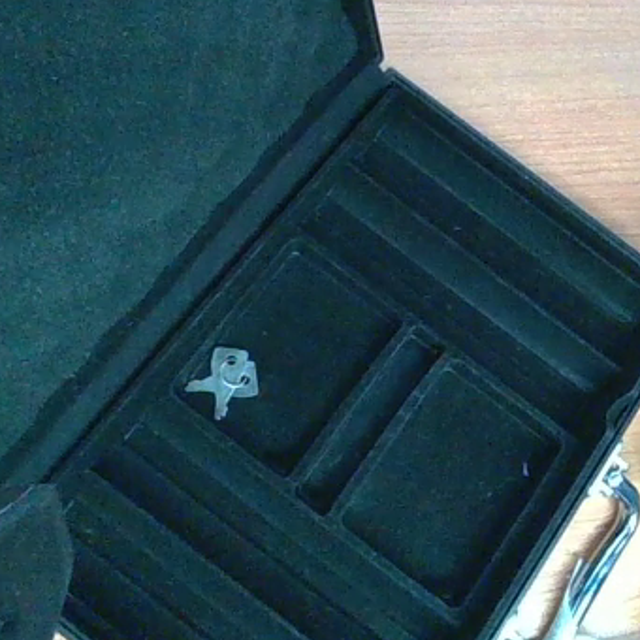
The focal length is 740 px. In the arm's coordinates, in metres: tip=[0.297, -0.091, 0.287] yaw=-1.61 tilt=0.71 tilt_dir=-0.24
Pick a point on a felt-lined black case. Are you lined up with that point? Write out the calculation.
Felt-lined black case: at (113, 144)
Where the gripper would land, going straight down: (310, 481)
Offset right in the picture ≈ -0.082 m
Offset up in the picture ≈ 0.124 m
Picture right, in the arm's axes = (cos(yaw), sin(yaw)) = (cos(-1.61), sin(-1.61)) = (-0.039, -0.999)
Picture up, in the arm's axes = (-sin(yaw), cos(yaw)) = (0.999, -0.039)
Move = offset right × picture right + offset up × picture up = -0.082 × (-0.039, -0.999) + 0.124 × (0.999, -0.039) = (0.127, 0.077) m
Goal = tip + move = (0.297, -0.091) + (0.127, 0.077) = (0.424, -0.014) m
Distance to move = √(0.127² + 0.077²) = 0.149 m
Lined up (within 0.02 m)? 0.149 ≥ 0.02, so no
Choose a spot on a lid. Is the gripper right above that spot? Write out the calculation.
Lid: at (85, 21)
Where the gripper would land, going straight down: (310, 481)
Offset right in the picture ≈ -0.083 m
Offset up in the picture ≈ 0.145 m
Picture right, in the arm's axes = (cos(yaw), sin(yaw)) = (cos(-1.61), sin(-1.61)) = (-0.039, -0.999)
Picture up, in the arm's axes = (-sin(yaw), cos(yaw)) = (0.999, -0.039)
Move = offset right × picture right + offset up × picture up = -0.083 × (-0.039, -0.999) + 0.145 × (0.999, -0.039) = (0.148, 0.077) m
Goal = tip + move = (0.297, -0.091) + (0.148, 0.077) = (0.445, -0.014) m
Distance to move = √(0.148² + 0.077²) = 0.167 m
Lined up (within 0.02 m)? 0.167 ≥ 0.02, so no
